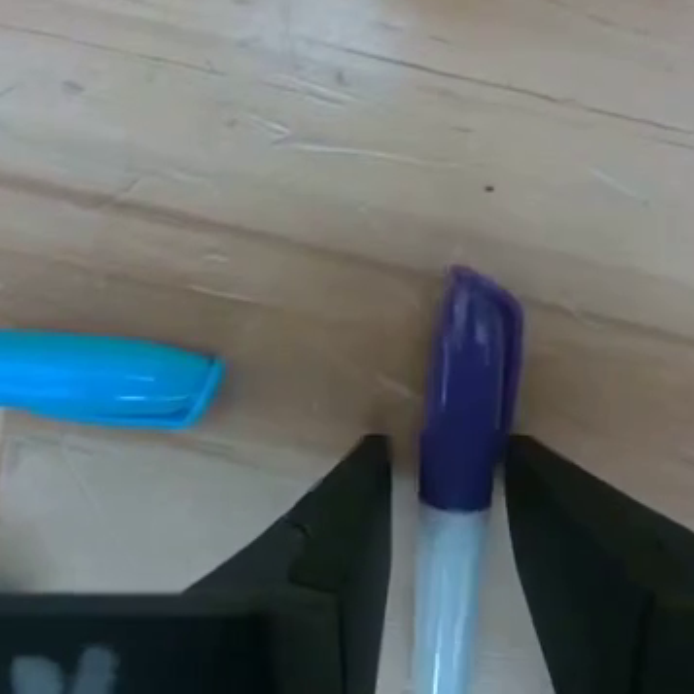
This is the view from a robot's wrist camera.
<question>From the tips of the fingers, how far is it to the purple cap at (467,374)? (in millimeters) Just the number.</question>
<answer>19</answer>
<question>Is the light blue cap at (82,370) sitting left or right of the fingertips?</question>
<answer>left</answer>
